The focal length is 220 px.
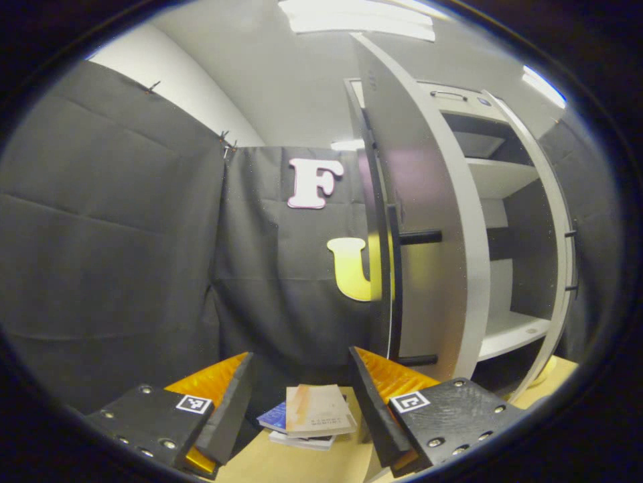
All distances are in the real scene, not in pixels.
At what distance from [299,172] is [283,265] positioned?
0.562 m

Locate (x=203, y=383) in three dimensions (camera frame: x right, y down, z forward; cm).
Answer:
(-6.2, 9.0, 8.0)

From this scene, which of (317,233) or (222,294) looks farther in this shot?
(317,233)

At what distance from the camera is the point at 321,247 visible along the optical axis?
922mm

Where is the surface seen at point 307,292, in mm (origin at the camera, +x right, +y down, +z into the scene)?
(-53, 236, 844)

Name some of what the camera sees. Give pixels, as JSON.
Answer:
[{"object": "cabinet", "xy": [509, 200]}]

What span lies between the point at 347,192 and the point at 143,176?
35.84 inches

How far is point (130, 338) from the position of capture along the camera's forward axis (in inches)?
14.73

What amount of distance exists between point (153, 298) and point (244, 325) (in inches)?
15.75

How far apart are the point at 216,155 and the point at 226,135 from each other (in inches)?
10.50

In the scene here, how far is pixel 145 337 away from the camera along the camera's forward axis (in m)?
0.426

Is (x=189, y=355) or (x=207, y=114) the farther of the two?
(x=207, y=114)

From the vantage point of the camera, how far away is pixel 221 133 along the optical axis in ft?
3.578

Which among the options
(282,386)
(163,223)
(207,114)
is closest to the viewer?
(163,223)

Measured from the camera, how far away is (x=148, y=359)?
1.319ft

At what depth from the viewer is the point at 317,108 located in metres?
2.014

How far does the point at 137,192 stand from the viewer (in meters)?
0.496

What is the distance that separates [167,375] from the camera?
445 millimetres
